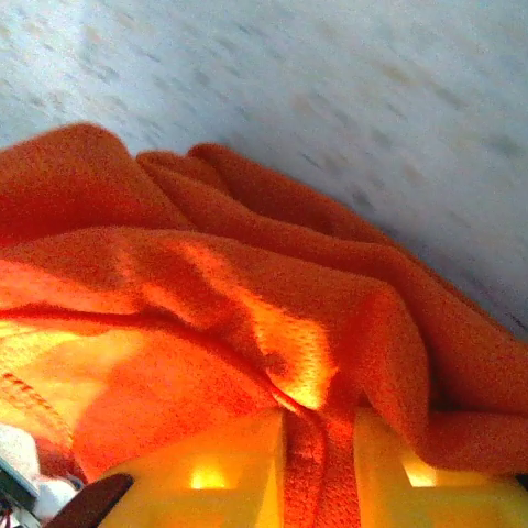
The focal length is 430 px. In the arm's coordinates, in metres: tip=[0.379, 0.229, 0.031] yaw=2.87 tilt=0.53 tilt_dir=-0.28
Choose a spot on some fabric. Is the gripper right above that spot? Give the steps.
Fabric: at (154, 297)
Where the gripper would land: (320, 428)
Offset right in the image ≈ -0.031 m
Offset up in the image ≈ 0.030 m
Image right, in the arm's axes = (cos(yaw), sin(yaw)) = (cos(2.87), sin(2.87)) = (-0.963, 0.268)
Image up, in the arm's axes = (-sin(yaw), cos(yaw)) = (-0.268, -0.963)
Move = offset right × image right + offset up × image up = -0.031 × (-0.963, 0.268) + 0.030 × (-0.268, -0.963) = (0.022, -0.037) m
Goal = tip + move = (0.379, 0.229) + (0.022, -0.037) = (0.401, 0.192) m
Distance to move = √(0.022² + (-0.037)²) = 0.043 m
Lined up (within 0.02 m)? 0.043 ≥ 0.02, so no
